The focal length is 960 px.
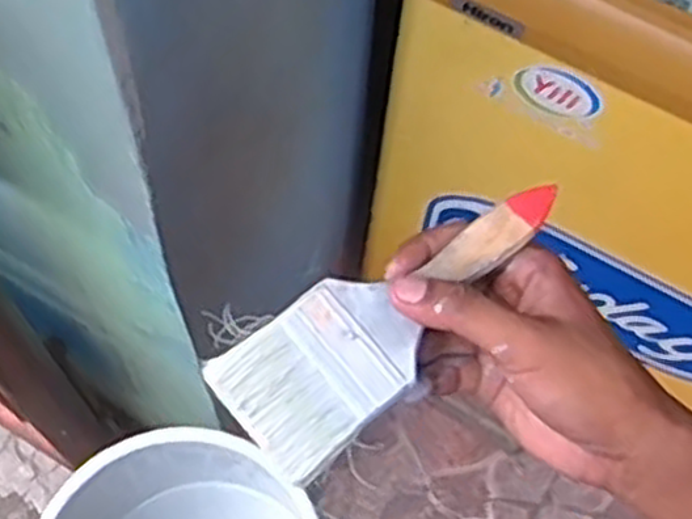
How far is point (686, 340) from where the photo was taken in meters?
1.026

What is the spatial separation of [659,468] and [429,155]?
2.045ft

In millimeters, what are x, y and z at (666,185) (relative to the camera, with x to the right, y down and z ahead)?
(278, -64, 844)

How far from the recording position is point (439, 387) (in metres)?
0.432

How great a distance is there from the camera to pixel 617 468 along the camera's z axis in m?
0.416

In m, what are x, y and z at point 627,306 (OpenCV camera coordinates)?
(0.299, 0.049, 1.032)

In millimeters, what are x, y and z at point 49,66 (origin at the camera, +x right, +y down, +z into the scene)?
(-182, -119, 581)

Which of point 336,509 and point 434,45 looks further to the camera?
point 336,509

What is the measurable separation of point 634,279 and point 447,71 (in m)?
0.301

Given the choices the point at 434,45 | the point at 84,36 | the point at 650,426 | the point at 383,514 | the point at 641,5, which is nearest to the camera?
the point at 650,426

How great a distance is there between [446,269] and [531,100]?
45.3 centimetres

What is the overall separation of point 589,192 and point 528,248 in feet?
1.637

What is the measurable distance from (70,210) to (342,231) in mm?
395

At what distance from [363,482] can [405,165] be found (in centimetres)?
57.2

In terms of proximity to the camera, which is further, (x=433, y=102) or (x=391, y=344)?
(x=433, y=102)

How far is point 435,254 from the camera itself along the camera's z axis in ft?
1.418

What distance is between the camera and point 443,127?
947 mm

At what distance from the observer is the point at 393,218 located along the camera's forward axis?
1111 millimetres

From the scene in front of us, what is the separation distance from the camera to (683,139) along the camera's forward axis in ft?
2.571

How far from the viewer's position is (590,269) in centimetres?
101.1

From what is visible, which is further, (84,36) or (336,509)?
(336,509)

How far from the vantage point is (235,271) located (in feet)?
3.111

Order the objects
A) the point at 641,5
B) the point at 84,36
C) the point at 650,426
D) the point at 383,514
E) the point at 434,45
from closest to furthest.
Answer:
the point at 650,426 < the point at 84,36 < the point at 641,5 < the point at 434,45 < the point at 383,514
